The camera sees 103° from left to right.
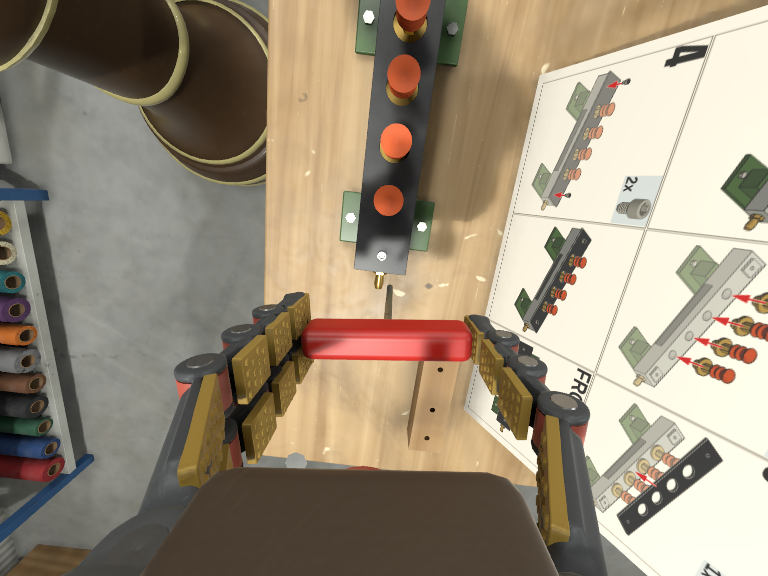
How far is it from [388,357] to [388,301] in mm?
70

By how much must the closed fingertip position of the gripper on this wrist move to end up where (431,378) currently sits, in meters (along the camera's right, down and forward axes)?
(0.059, 0.087, 0.221)

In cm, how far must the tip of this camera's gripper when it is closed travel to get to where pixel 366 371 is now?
28.2

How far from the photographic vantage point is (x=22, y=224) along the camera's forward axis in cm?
114.3

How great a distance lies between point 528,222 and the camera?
0.34 meters

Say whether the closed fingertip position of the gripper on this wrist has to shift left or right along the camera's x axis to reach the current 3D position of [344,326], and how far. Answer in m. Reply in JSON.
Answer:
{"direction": "left", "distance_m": 0.022}

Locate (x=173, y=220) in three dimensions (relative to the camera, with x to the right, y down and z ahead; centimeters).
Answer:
(-84.9, -27.2, 123.3)

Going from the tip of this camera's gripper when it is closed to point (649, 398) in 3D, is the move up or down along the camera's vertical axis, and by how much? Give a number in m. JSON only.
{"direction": "down", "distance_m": 0.063}

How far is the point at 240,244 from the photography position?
1254 millimetres

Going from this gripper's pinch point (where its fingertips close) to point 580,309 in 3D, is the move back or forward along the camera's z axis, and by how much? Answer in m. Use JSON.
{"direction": "forward", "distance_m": 0.129}

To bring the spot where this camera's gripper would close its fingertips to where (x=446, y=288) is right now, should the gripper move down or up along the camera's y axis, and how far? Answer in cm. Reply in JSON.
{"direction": "up", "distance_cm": 2.8}

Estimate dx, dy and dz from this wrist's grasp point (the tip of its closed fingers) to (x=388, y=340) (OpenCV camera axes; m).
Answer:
(0.001, -0.002, -0.011)

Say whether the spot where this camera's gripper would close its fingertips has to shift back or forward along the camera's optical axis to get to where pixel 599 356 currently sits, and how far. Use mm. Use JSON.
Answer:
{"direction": "forward", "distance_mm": 116}

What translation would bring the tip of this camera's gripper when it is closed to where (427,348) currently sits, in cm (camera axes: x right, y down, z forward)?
(2.1, 0.3, -1.1)

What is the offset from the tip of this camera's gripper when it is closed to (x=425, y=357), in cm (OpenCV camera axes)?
(2.0, 0.8, -0.9)

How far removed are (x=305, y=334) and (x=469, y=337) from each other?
84 mm

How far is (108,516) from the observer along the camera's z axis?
1.68 meters

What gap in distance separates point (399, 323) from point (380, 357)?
0.068ft

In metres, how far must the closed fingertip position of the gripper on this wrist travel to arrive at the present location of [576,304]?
0.23

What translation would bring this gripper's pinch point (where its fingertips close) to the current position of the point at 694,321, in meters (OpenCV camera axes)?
(0.229, -0.003, 0.060)
